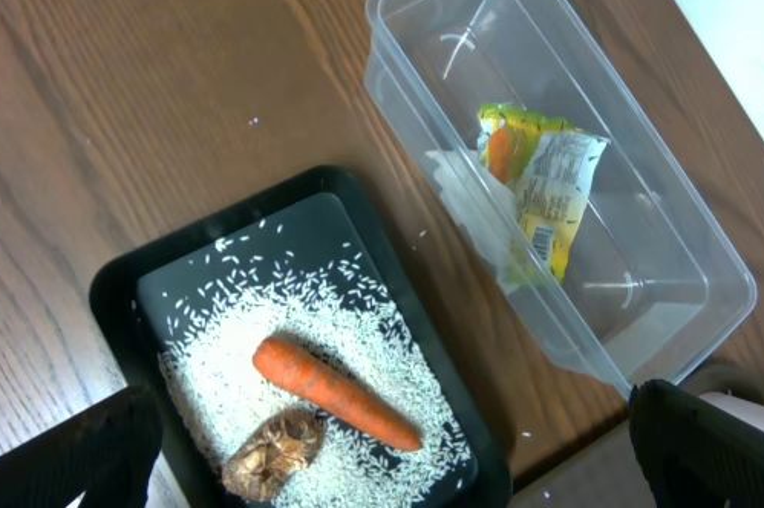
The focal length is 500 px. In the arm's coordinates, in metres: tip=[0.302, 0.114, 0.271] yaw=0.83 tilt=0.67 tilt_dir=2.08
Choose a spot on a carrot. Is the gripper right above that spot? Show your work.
Carrot: at (287, 363)
Going straight down, the gripper lands at: (300, 342)
Error right in the image ~ -0.010 m
Error up in the image ~ -0.013 m
Image right, in the arm's axes = (cos(yaw), sin(yaw)) = (cos(0.83), sin(0.83)) = (0.675, 0.738)
Image up, in the arm's axes = (-sin(yaw), cos(yaw)) = (-0.738, 0.675)
Move = error right * image right + error up * image up = -0.010 * (0.675, 0.738) + (-0.013) * (-0.738, 0.675) = (0.003, -0.016) m
Target = tip + move = (0.302, 0.114) + (0.003, -0.016) = (0.305, 0.098) m
Length of the move = sqrt(0.003**2 + (-0.016)**2) = 0.016 m
Lined up (within 0.02 m)? 0.016 < 0.02, so yes
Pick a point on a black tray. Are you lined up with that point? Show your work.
Black tray: at (137, 346)
Going straight down, the gripper lands at: (300, 342)
Error right in the image ~ -0.108 m
Error up in the image ~ -0.003 m
Image right, in the arm's axes = (cos(yaw), sin(yaw)) = (cos(0.83), sin(0.83)) = (0.675, 0.738)
Image up, in the arm's axes = (-sin(yaw), cos(yaw)) = (-0.738, 0.675)
Move = error right * image right + error up * image up = -0.108 * (0.675, 0.738) + (-0.003) * (-0.738, 0.675) = (-0.071, -0.082) m
Target = tip + move = (0.302, 0.114) + (-0.071, -0.082) = (0.231, 0.032) m
Length of the move = sqrt((-0.071)**2 + (-0.082)**2) = 0.108 m
Lined up (within 0.02 m)? 0.108 >= 0.02, so no
